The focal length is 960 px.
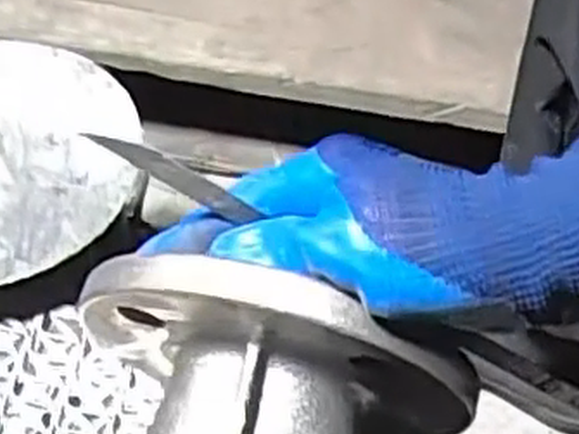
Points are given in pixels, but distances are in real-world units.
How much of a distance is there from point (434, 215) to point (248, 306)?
2.70 inches

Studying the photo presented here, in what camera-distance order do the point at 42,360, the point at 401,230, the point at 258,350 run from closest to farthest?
the point at 401,230 → the point at 258,350 → the point at 42,360

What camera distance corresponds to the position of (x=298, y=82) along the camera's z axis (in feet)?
2.329

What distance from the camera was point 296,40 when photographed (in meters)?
0.727

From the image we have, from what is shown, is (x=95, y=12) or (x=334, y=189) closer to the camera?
(x=334, y=189)

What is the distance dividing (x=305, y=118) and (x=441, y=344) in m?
0.438

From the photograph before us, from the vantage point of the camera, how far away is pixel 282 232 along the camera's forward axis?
0.324 meters

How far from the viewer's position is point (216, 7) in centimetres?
74.2

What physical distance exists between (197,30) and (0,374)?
1.089 feet

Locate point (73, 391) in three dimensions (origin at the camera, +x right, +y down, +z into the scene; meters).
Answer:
(-0.110, 0.089, 0.495)

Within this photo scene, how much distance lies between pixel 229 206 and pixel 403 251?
0.231 ft

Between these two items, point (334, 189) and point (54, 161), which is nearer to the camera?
point (334, 189)

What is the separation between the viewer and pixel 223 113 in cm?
77.6

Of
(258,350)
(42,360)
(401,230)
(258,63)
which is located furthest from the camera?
(258,63)

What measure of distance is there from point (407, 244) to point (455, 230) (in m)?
0.016

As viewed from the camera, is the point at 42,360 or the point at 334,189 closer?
the point at 334,189

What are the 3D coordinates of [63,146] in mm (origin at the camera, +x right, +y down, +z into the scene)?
(-122, -38, 523)

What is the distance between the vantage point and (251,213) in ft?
1.118

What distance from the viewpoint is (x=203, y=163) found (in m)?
0.817

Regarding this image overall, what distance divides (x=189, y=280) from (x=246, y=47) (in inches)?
16.79

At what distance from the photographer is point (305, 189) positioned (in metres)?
0.331

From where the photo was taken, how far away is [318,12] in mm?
742

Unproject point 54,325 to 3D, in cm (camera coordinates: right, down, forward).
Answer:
(-12.4, 5.7, 51.0)
